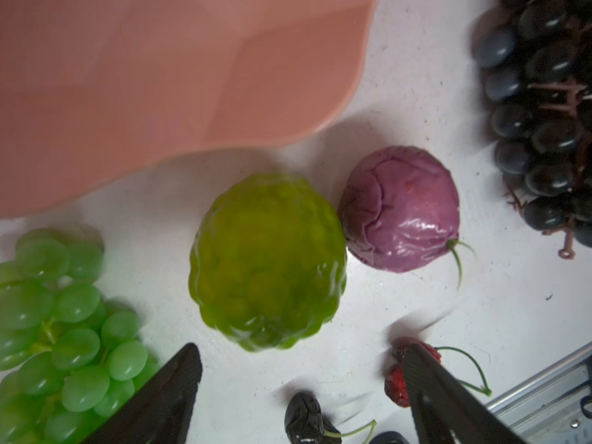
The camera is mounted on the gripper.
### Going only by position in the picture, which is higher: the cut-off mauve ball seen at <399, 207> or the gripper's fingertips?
the cut-off mauve ball seen at <399, 207>

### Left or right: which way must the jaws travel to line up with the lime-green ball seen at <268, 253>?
left

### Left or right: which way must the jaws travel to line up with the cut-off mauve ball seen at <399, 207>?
right

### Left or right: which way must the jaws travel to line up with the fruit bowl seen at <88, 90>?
left

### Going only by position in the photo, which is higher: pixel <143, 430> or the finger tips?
the finger tips

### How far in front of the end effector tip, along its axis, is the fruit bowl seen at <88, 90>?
0.043 m

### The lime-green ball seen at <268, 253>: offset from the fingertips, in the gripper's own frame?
0.010 m to the left, 0.038 m up and 0.012 m forward

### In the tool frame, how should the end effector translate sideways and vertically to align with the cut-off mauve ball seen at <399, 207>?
0.045 m to the right and 0.042 m up

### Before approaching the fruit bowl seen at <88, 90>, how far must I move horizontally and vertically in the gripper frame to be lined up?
0.079 m to the left and 0.086 m up

